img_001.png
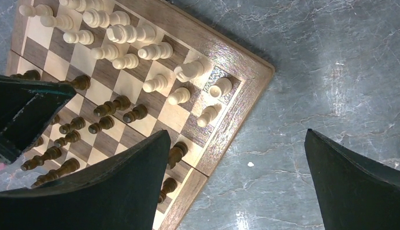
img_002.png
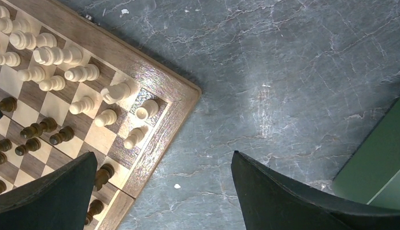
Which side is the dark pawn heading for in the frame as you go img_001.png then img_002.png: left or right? left
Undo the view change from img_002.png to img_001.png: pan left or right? right
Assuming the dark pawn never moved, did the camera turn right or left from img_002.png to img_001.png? left
